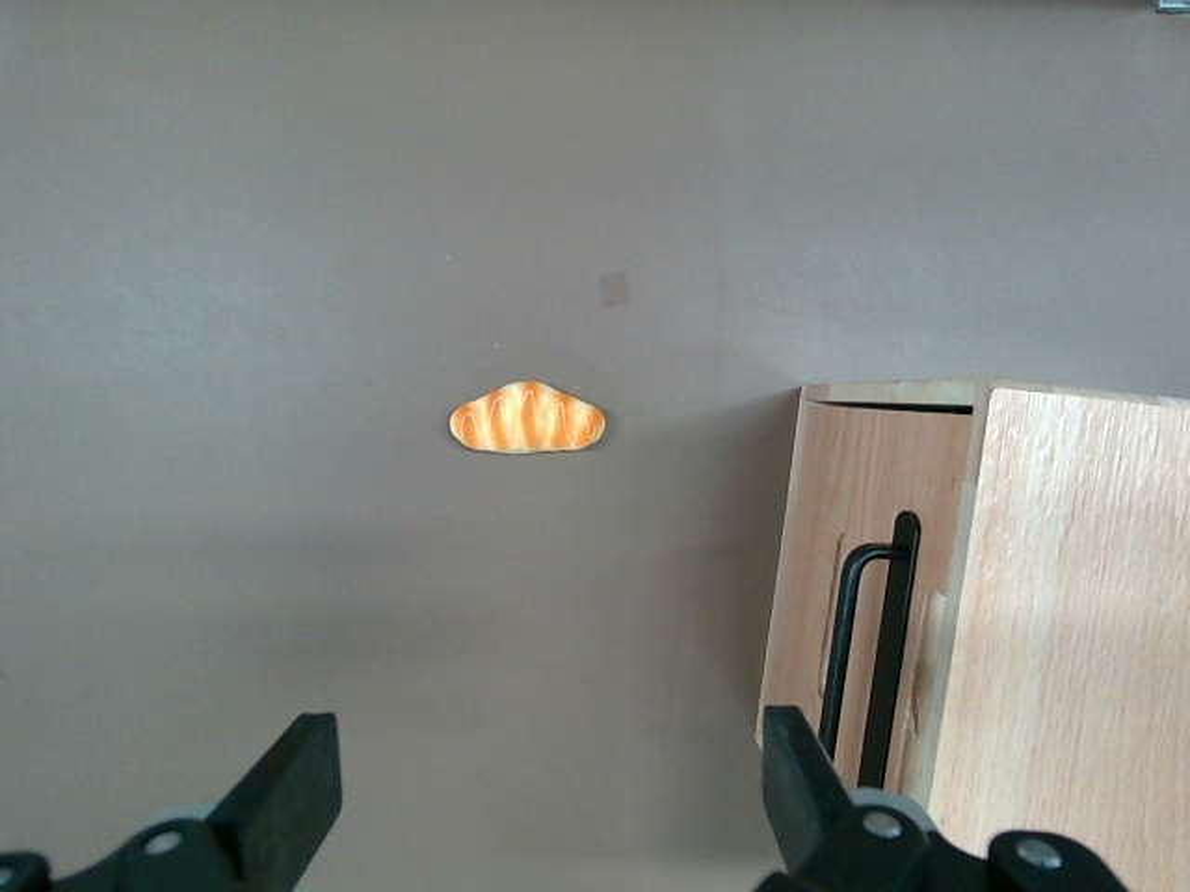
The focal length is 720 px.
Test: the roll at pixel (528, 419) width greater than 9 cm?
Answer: No.
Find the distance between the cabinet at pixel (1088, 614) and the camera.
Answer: Around 34.2 cm.
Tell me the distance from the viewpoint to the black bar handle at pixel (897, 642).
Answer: Around 40.2 cm.
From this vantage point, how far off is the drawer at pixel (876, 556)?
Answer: Around 40.3 cm.
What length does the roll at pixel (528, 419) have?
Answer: Around 13.6 cm.
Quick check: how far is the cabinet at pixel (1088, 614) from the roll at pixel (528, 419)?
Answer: Around 42.4 cm.
